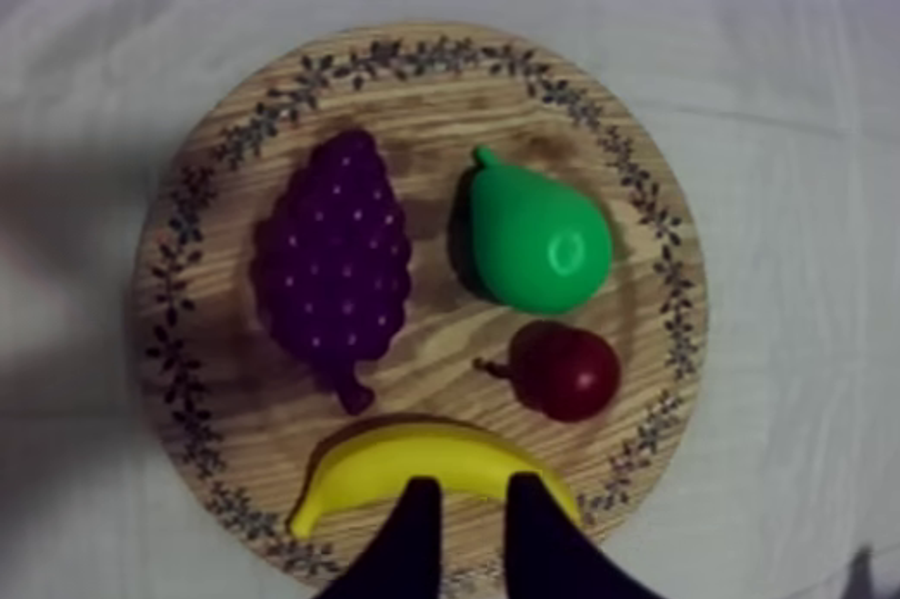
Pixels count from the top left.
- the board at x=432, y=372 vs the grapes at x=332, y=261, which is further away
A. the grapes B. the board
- B
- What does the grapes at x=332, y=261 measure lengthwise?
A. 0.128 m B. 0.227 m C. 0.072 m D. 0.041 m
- A
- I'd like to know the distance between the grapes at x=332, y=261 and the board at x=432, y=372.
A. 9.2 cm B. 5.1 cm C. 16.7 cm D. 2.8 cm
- A
